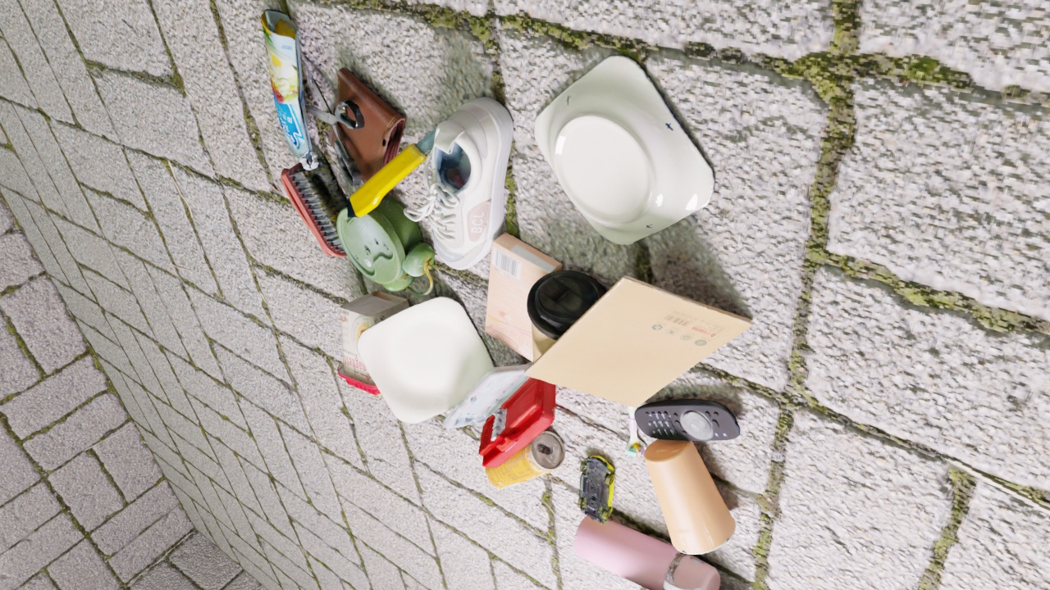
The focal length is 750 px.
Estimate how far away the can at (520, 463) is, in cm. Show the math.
Edges: (491, 484), (562, 440)
Actual size across the view ≈ 12.0 cm
Apparent size = sqrt((562 - 491)^2 + (484 - 440)^2) = 84 px
Depth = focal length * actual size / apparent size = 750 * 12.0 / 84 = 107.1 cm
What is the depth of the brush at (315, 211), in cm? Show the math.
Edges: (296, 163), (345, 256)
Actual size across the view ≈ 14.8 cm
Apparent size = sqrt((345 - 296)^2 + (256 - 163)^2) = 105 px
Depth = focal length * actual size / apparent size = 750 * 14.8 / 105 = 105.7 cm
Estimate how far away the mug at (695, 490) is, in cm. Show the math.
Edges: (672, 440), (709, 552)
Actual size across the view ≈ 13.8 cm
Apparent size = sqrt((709 - 672)^2 + (552 - 440)^2) = 118 px
Depth = focal length * actual size / apparent size = 750 * 13.8 / 118 = 87.7 cm
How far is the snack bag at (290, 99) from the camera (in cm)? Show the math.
Edges: (278, 11), (304, 169)
Actual size across the view ≈ 20.6 cm
Apparent size = sqrt((304 - 278)^2 + (169 - 11)^2) = 160 px
Depth = focal length * actual size / apparent size = 750 * 20.6 / 160 = 96.6 cm
